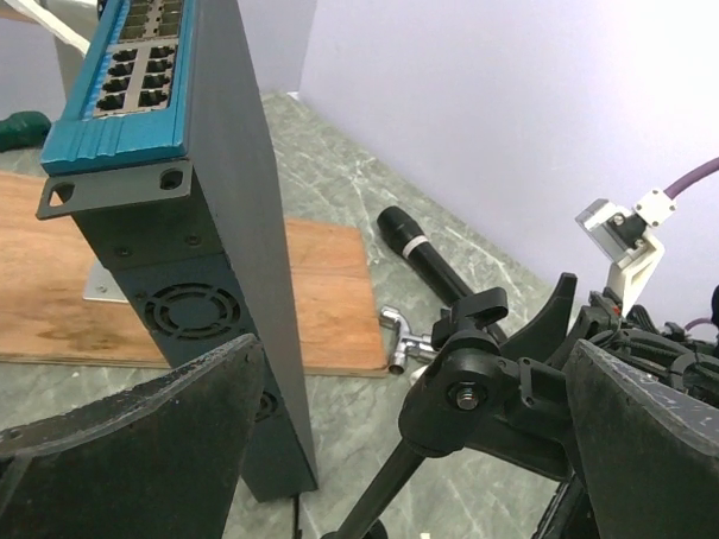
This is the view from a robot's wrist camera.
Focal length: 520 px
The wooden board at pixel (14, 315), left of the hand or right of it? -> Going by the photo, left.
